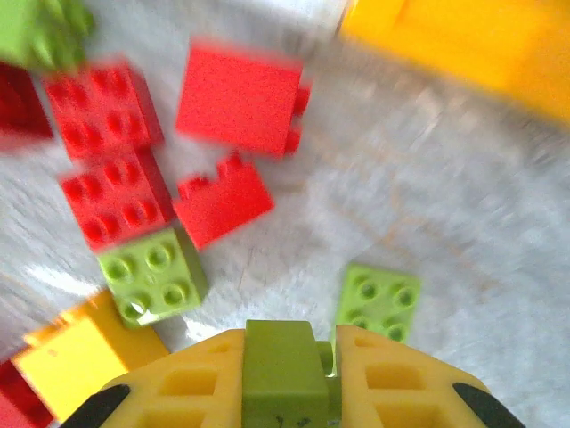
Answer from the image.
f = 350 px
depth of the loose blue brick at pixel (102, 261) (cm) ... No loose blue brick in this image.
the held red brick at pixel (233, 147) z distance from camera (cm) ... Not found.
camera proximity pixel (491, 275) vs the green brick at pixel (278, 379) ... green brick at pixel (278, 379)
